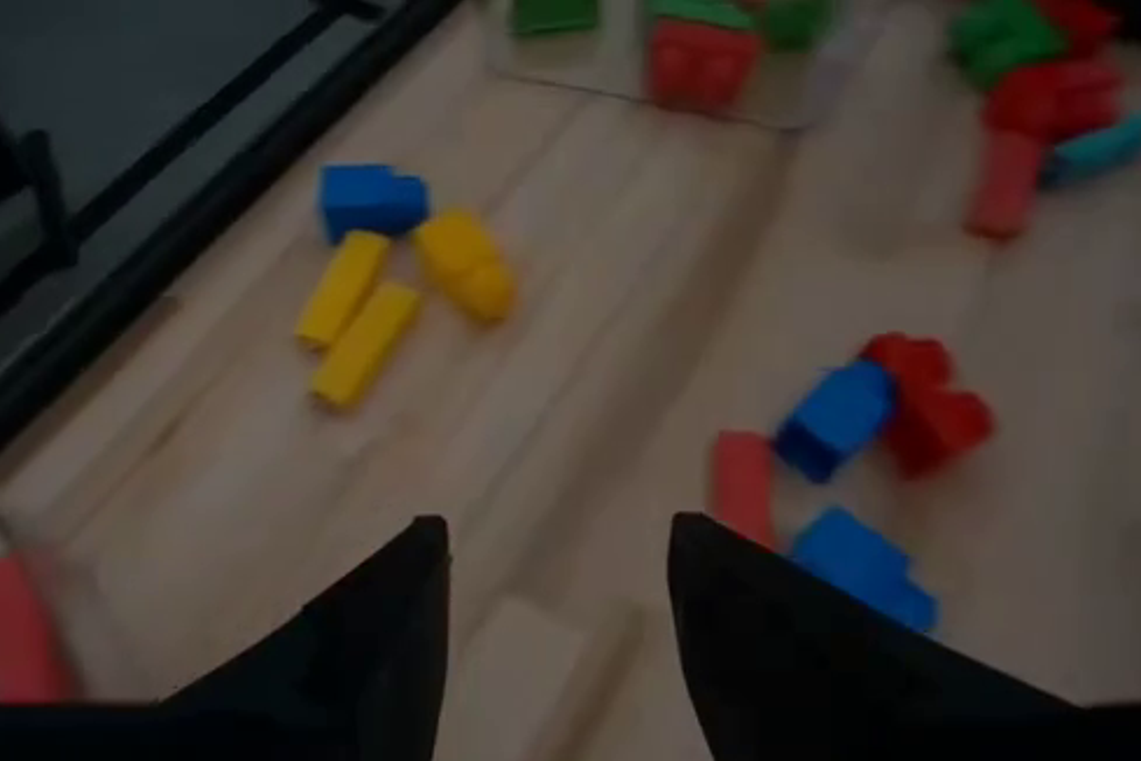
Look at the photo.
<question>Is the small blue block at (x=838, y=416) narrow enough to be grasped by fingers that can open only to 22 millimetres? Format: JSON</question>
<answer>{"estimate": false}</answer>
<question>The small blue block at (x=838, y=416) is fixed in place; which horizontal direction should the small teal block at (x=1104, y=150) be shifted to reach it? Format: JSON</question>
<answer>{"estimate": "left"}</answer>
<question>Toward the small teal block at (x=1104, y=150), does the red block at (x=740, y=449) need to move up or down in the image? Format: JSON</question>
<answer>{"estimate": "up"}</answer>
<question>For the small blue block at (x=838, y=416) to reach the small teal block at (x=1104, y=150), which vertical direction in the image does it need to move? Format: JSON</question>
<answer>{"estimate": "up"}</answer>
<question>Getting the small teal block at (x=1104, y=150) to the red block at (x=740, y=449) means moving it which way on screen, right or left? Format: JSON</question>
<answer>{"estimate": "left"}</answer>
